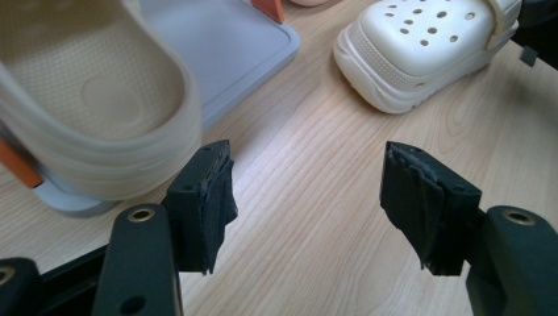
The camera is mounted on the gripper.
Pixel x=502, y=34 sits 0.267 m from the camera.
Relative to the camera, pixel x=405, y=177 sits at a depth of 0.090 m.
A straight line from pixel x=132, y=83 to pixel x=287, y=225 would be 0.130 m long.
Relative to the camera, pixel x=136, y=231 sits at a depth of 0.064 m.
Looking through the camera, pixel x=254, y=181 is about 0.202 m away.
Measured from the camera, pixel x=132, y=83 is 0.165 m away.
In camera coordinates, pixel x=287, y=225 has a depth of 0.192 m.
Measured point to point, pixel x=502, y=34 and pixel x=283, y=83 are 0.212 m apart.
